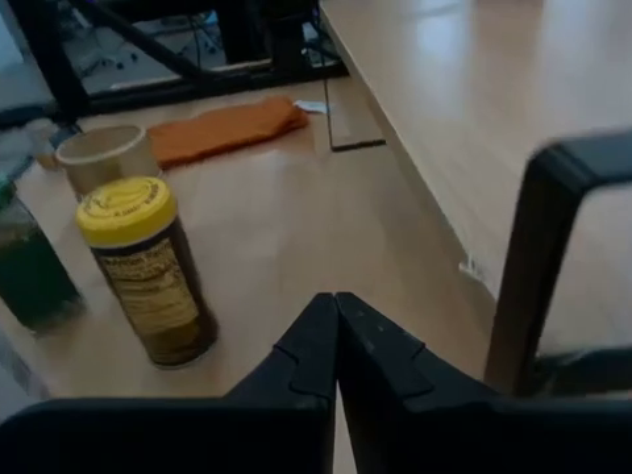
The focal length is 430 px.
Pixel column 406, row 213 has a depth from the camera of 0.361 metres.
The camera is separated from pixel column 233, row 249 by 0.349 metres.
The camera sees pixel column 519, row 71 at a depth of 0.184 metres.
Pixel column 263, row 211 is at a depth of 0.390 metres.
